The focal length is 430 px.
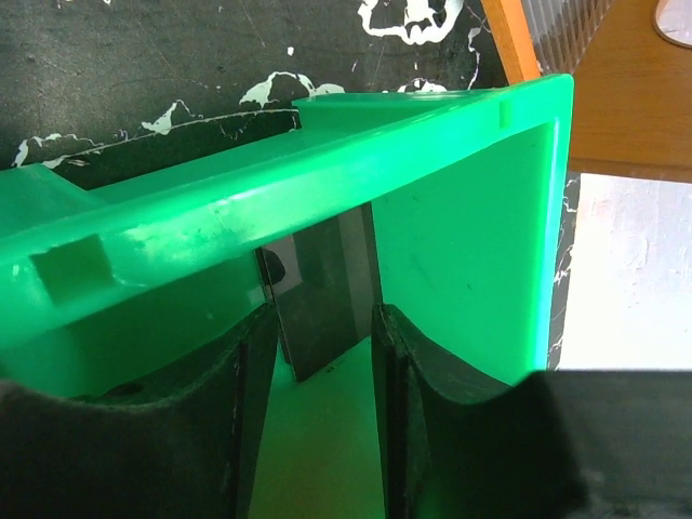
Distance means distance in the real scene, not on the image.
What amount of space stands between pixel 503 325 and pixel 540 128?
0.230 feet

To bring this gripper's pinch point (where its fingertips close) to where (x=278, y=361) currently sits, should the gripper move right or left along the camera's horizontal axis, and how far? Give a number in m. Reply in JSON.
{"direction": "left", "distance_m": 0.019}

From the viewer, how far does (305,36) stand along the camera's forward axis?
0.145 meters

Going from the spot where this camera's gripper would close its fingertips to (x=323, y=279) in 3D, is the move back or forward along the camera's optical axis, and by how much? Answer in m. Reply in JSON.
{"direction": "forward", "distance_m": 0.024}

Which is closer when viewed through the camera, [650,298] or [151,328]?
[151,328]

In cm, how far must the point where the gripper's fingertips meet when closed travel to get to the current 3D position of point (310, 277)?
2.3

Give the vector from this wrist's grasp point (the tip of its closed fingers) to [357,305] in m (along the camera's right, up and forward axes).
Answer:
(0.013, -0.002, 0.042)

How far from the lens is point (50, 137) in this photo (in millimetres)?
105

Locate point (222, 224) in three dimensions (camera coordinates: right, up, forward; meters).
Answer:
(-0.017, 0.005, 0.059)

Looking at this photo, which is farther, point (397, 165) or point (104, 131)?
point (104, 131)

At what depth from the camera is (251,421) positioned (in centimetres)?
11.1

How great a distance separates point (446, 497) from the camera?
68 mm

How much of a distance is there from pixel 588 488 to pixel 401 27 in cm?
18.1

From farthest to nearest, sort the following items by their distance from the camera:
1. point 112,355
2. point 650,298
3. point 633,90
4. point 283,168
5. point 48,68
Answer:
point 650,298, point 633,90, point 112,355, point 48,68, point 283,168

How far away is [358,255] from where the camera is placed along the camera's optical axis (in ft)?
0.601

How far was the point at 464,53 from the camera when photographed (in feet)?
0.667

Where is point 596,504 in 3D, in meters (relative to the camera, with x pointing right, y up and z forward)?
(0.019, -0.018, 0.032)

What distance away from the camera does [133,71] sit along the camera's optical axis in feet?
0.372

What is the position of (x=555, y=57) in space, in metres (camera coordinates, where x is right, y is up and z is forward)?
(0.125, 0.124, 0.253)

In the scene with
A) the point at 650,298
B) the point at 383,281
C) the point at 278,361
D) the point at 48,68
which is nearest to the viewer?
the point at 48,68

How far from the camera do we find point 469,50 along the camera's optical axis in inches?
8.10

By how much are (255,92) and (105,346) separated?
9.1 cm

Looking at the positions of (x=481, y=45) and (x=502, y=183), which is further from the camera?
(x=481, y=45)

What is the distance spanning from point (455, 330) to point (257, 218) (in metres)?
0.126

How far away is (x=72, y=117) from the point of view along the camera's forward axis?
10.7cm

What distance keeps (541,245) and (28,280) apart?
0.124 meters
